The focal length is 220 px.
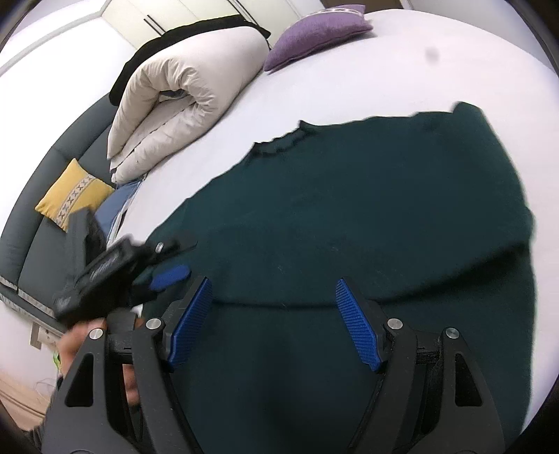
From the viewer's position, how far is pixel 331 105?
0.408m

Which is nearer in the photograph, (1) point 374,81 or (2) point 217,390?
(2) point 217,390

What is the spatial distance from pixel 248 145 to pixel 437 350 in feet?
1.761

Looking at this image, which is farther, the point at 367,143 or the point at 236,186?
the point at 236,186

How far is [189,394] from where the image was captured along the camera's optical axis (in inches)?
8.35

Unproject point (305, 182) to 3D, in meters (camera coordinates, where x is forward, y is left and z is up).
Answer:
(0.304, -0.046, 0.065)

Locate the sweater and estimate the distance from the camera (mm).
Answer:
(367, 209), 221 mm

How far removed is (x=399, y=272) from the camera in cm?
16.7

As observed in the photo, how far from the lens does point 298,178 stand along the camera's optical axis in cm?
31.7

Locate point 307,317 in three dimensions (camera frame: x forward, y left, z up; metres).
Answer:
(0.201, -0.034, -0.090)

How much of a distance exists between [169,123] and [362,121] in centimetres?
80.7

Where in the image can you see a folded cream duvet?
(182, 94)

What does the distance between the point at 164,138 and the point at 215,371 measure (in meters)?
0.912

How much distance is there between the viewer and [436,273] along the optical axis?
14.4 cm

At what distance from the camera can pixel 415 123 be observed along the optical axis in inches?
9.19

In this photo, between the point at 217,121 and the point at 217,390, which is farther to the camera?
the point at 217,121

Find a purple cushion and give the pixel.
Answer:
(314, 27)

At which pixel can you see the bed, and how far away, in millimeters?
[401,63], 342 millimeters

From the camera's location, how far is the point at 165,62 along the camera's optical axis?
0.531 metres

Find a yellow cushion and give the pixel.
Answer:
(73,195)

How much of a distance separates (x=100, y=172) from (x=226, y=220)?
66.94 inches

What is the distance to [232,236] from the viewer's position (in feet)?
1.047
